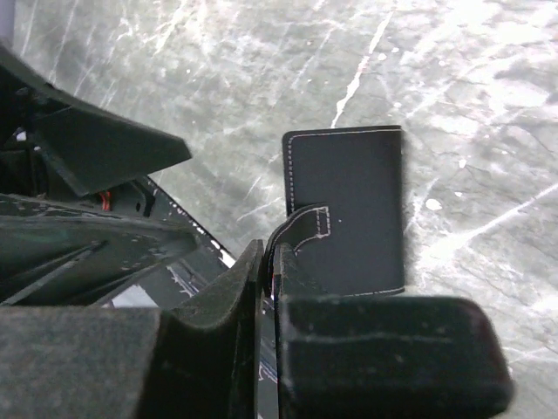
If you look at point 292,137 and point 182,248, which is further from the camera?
point 292,137

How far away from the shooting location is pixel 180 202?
33.7 centimetres

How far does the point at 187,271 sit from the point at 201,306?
0.277 meters

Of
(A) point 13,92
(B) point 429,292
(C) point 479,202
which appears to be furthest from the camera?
(B) point 429,292

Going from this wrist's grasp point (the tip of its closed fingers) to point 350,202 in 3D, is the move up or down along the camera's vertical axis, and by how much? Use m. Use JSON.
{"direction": "up", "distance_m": 0.020}

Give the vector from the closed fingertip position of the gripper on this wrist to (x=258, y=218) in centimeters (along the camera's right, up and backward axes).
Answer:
(-1.9, 0.7, -13.6)

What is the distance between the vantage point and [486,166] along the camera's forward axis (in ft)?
0.623

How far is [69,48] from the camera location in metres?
0.407

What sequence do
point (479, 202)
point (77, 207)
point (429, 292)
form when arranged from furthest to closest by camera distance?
point (429, 292) → point (479, 202) → point (77, 207)

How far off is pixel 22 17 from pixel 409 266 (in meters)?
0.577

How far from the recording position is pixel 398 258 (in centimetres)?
21.2

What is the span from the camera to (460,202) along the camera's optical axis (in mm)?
200

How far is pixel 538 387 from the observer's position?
19.2 cm

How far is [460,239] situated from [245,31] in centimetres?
21.5

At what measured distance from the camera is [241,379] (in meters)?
0.063

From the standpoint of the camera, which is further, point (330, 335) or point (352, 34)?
point (352, 34)

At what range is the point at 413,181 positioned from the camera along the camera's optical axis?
0.213m

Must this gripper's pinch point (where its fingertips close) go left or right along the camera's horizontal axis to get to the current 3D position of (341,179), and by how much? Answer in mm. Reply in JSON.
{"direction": "right", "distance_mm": 35}

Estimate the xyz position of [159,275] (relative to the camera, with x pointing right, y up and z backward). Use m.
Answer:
(-0.133, -0.072, -0.361)

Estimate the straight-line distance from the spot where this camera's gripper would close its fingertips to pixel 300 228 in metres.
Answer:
0.038

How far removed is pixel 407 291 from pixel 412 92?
0.414 ft

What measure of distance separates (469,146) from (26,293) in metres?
0.220

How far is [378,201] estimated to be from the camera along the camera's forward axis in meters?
0.203

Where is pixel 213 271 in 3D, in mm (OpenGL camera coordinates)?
(-68, -60, -324)

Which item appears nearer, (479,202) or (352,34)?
(479,202)

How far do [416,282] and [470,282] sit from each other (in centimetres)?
3.2

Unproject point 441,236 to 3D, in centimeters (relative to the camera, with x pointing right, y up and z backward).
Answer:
(9.5, -1.8, -20.8)
